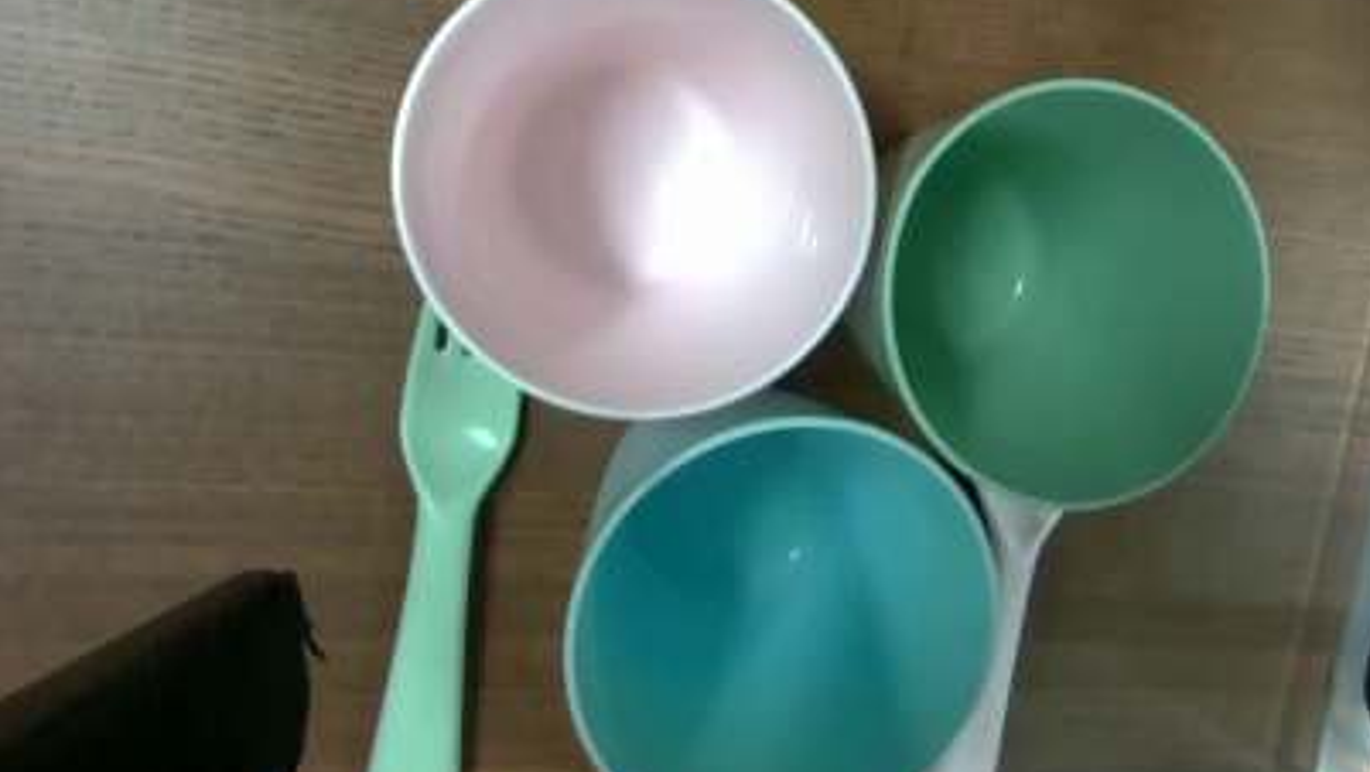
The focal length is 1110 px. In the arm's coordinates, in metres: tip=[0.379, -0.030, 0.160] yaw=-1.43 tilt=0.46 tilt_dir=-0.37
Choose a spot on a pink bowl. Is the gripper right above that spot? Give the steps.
Pink bowl: at (633, 148)
Going straight down, the gripper lands at: (712, 407)
Offset right in the image ~ -0.009 m
Offset up in the image ~ 0.044 m
Image right, in the arm's axes = (cos(yaw), sin(yaw)) = (cos(-1.43), sin(-1.43)) = (0.140, -0.990)
Image up, in the arm's axes = (-sin(yaw), cos(yaw)) = (0.990, 0.140)
Move = offset right * image right + offset up * image up = -0.009 * (0.140, -0.990) + 0.044 * (0.990, 0.140) = (0.042, 0.015) m
Target = tip + move = (0.379, -0.030) + (0.042, 0.015) = (0.421, -0.015) m
Distance to move = sqrt(0.042**2 + 0.015**2) = 0.045 m
Lined up (within 0.02 m)? 0.045 >= 0.02, so no
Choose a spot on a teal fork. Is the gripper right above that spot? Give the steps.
Teal fork: at (459, 397)
Going straight down, the gripper lands at: (712, 407)
Offset right in the image ~ -0.047 m
Offset up in the image ~ -0.012 m
Image right, in the arm's axes = (cos(yaw), sin(yaw)) = (cos(-1.43), sin(-1.43)) = (0.140, -0.990)
Image up, in the arm's axes = (-sin(yaw), cos(yaw)) = (0.990, 0.140)
Move = offset right * image right + offset up * image up = -0.047 * (0.140, -0.990) + (-0.012) * (0.990, 0.140) = (-0.018, 0.045) m
Target = tip + move = (0.379, -0.030) + (-0.018, 0.045) = (0.361, 0.015) m
Distance to move = sqrt((-0.018)**2 + 0.045**2) = 0.048 m
Lined up (within 0.02 m)? 0.048 >= 0.02, so no
